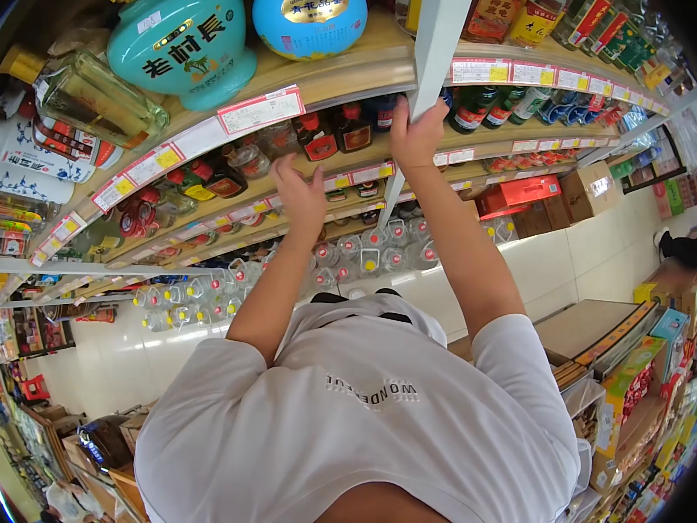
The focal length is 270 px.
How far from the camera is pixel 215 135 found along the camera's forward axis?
254mm

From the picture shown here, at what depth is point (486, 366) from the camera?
0.279 m

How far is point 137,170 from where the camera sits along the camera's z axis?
25.0 cm

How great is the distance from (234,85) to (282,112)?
0.063 meters

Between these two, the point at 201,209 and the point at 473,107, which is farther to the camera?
the point at 201,209

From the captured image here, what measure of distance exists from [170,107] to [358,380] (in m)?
0.415

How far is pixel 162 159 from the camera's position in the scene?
0.252 metres

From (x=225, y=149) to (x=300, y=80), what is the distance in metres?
0.248

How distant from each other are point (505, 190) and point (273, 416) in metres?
1.065

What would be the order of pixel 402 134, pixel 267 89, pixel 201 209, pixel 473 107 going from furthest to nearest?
1. pixel 201 209
2. pixel 473 107
3. pixel 402 134
4. pixel 267 89

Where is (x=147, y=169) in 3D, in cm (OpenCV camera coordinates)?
(-25.5, -11.9, 25.7)

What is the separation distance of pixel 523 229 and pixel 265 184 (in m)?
1.521

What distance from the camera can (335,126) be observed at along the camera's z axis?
463 millimetres

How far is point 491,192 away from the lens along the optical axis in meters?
1.037

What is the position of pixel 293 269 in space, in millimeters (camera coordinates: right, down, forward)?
(-88, 13, 429)

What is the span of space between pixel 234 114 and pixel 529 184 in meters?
1.113

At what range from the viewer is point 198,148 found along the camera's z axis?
260mm

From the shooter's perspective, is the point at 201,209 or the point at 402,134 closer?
the point at 402,134

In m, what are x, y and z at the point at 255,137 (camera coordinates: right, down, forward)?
(-0.197, -0.267, 0.509)

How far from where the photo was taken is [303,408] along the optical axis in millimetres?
211

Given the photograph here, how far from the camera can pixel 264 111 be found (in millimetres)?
248

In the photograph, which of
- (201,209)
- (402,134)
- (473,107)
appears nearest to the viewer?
(402,134)
